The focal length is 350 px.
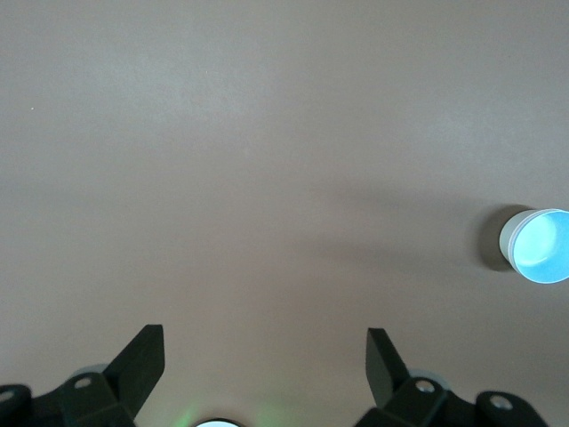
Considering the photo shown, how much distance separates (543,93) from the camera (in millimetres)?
537

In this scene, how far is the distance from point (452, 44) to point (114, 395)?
60.9 centimetres

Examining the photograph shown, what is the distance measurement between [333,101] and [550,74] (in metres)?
0.339

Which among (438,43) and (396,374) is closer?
(396,374)

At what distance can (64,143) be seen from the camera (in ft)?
1.823

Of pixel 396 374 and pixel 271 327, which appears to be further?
pixel 271 327

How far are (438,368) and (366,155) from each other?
1.371 ft

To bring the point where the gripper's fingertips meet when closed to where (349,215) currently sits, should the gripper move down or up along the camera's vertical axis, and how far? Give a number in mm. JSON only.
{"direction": "up", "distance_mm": 65}

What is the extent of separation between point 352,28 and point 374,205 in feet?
0.907

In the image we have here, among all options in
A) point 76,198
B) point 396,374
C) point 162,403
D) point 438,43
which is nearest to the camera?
point 396,374

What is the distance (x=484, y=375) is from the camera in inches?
25.07

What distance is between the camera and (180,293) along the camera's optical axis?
608 mm

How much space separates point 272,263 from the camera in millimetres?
595

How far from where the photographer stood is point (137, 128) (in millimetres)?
551

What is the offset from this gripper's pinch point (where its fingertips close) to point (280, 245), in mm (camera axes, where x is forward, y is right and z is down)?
(424, -1, -15)

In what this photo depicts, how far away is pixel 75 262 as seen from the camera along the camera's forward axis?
59.7 cm

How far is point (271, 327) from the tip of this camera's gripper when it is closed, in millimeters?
475

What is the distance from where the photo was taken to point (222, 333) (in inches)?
24.50

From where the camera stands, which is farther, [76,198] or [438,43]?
[76,198]

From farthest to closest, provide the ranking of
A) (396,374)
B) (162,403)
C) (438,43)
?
(162,403) > (438,43) > (396,374)

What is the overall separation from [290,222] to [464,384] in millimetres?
451

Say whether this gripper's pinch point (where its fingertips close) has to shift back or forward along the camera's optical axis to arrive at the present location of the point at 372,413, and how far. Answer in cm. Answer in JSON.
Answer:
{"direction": "back", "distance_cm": 7.8}

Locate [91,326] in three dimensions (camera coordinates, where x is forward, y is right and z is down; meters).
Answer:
(0.622, -0.357, 0.199)

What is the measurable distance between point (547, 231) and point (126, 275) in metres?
0.712

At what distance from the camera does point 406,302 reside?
60.8 cm

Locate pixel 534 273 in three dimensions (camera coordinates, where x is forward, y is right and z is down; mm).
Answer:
(555, 402, 91)

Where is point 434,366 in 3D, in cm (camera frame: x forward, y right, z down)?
(63.3, 27.2, 27.5)
